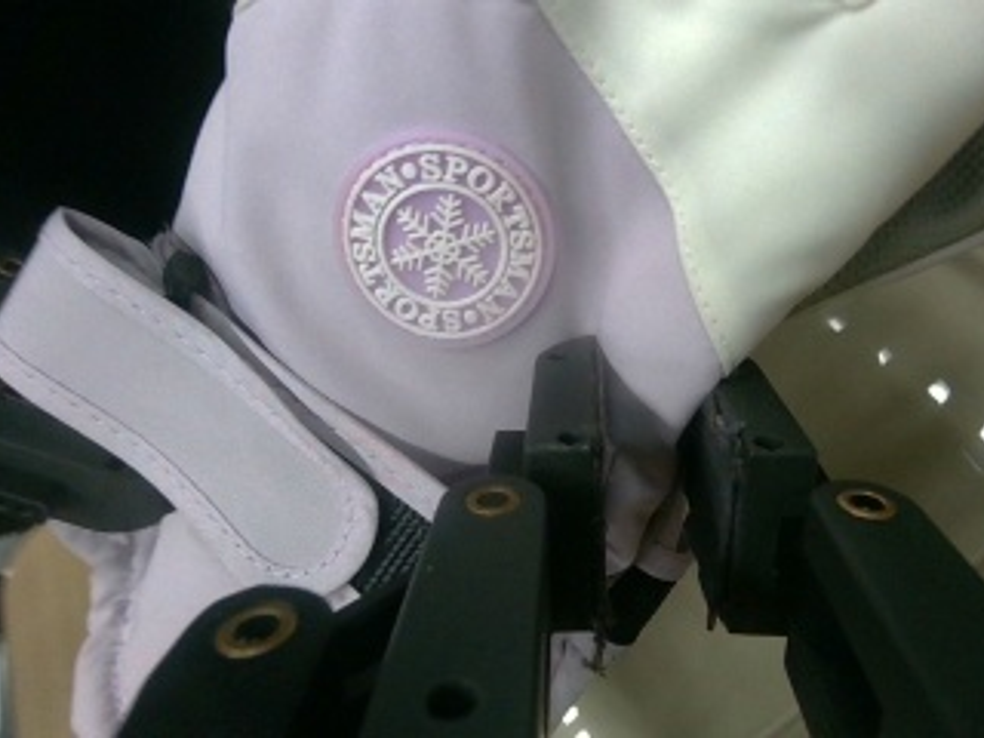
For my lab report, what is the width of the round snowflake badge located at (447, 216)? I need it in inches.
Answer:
1.1 inches
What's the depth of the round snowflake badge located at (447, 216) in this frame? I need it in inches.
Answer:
3.5 inches
